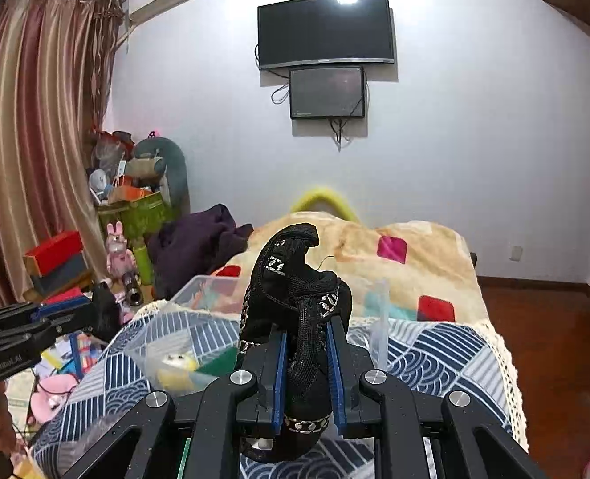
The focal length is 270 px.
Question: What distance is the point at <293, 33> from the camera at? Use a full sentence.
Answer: From the lens, the point at <293, 33> is about 120 centimetres away.

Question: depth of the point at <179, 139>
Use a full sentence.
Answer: The camera is separated from the point at <179, 139> by 168 centimetres.

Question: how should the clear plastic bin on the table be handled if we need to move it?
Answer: Lift it slowly by its rigid walls and keep it level so nothing inside tips out.

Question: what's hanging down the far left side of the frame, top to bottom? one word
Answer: Curtain

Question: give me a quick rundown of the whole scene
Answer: A black two-jaw gripper is in the foreground with a black, chain-trimmed item between its jaws, above a table with a blue and white patterned cloth and clear plastic bins. Behind it are a cream blanket with colored patches and a pile of mixed items on the left. Dark screens are mounted on the pale back wall, and there's reddish-brown flooring on the right.

